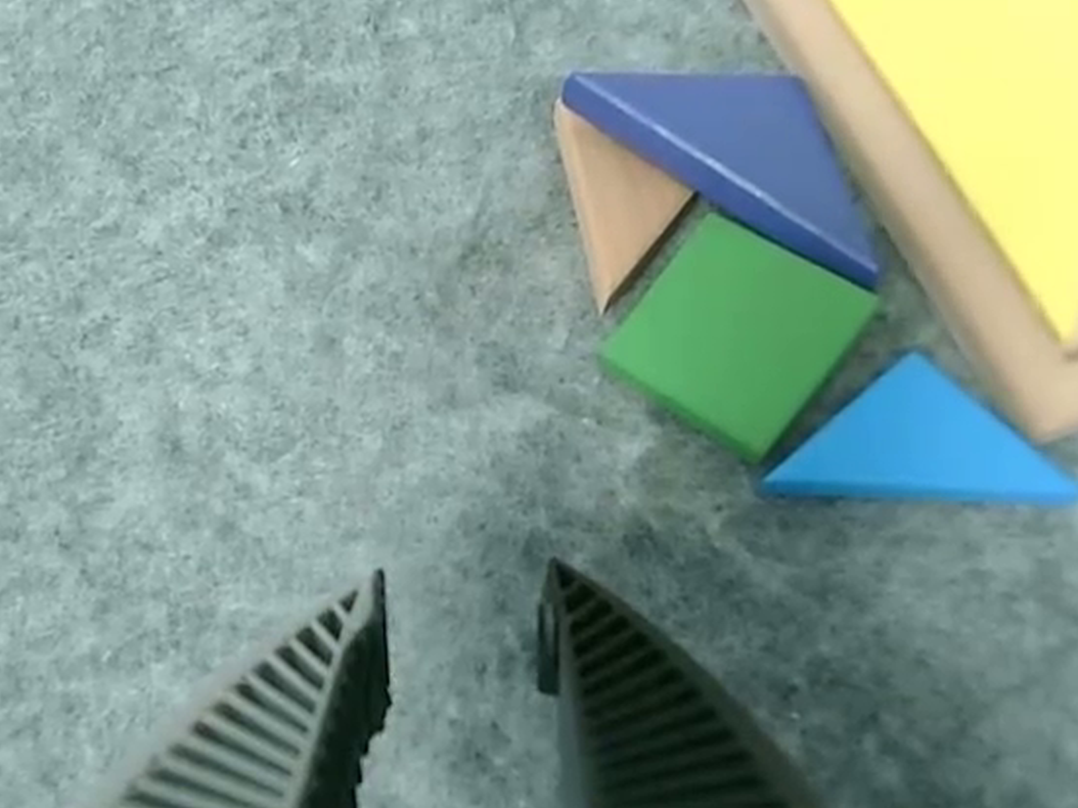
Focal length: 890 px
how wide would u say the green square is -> My estimate is 3.3 cm.
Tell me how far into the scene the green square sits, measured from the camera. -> I'd estimate 14.8 cm.
